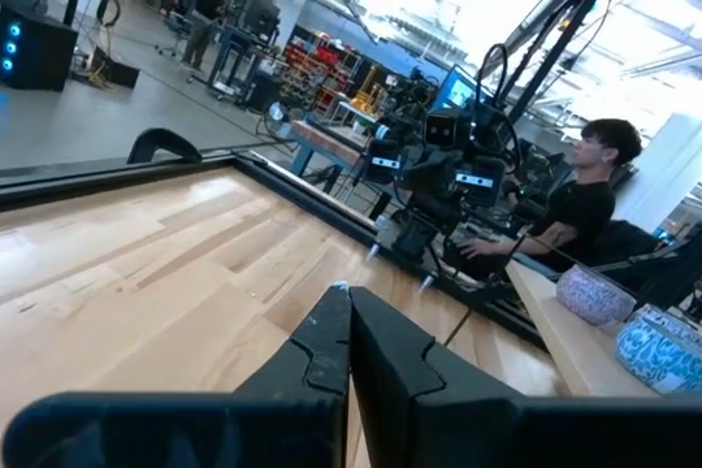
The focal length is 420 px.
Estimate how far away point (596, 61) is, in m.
4.05
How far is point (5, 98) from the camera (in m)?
2.48
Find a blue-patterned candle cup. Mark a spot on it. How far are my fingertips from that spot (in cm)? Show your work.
Where the fingertips would meet: pixel (344, 311), depth ≈ 11.0 cm
Blue-patterned candle cup: pixel (676, 369), depth ≈ 30.0 cm
Ahead = object depth - fingertip depth = 30.0 - 11.0 = 19.0 cm
Right of the fingertips ≈ 25.8 cm
Down from the fingertips ≈ 7.6 cm
Distance = √(ahead² + right² + down²) = √(19.0² + 25.8² + 7.6²) = 32.9 cm
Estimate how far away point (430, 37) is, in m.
4.21
